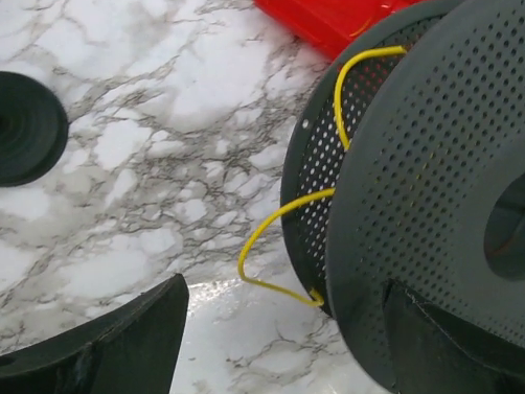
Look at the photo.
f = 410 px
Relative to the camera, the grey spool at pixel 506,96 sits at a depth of 5.9 inches.
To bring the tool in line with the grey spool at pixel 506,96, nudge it right.
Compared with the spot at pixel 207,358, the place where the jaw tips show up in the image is higher.
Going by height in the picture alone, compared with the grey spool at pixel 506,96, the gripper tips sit lower.
